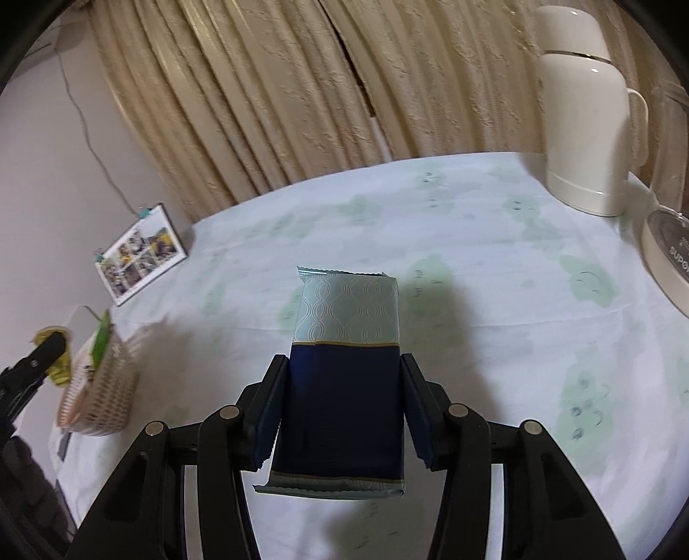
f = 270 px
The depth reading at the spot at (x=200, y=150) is 848 mm.
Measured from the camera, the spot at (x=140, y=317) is 409 mm away.
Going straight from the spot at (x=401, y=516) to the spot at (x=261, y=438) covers 100 mm.
